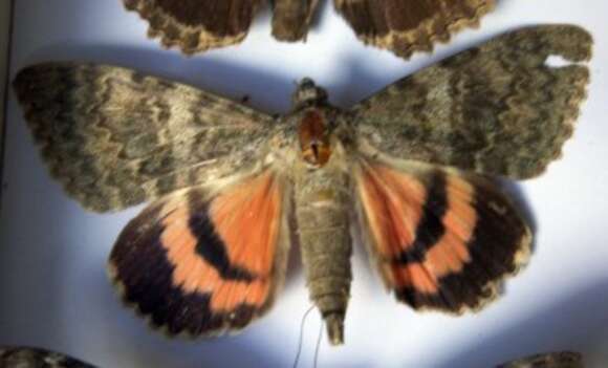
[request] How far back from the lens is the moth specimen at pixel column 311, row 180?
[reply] 18.4 centimeters.
